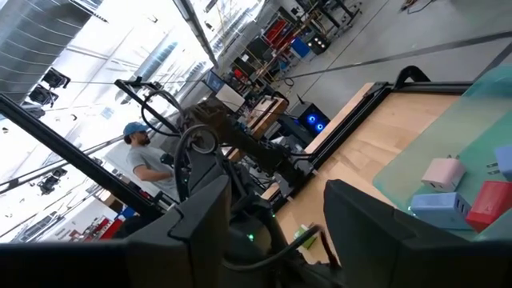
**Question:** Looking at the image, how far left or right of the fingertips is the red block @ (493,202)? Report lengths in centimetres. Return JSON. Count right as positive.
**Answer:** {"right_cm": 25.8}

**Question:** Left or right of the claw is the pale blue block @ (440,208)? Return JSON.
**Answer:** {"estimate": "right"}

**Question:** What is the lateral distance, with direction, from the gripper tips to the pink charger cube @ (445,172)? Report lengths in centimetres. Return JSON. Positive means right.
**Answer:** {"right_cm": 26.6}

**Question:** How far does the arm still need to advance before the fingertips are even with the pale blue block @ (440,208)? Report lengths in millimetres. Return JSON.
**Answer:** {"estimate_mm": 184}

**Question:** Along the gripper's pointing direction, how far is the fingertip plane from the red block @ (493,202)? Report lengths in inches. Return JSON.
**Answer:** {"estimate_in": 6.0}

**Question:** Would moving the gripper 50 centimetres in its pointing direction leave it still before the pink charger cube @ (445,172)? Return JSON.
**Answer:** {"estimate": false}

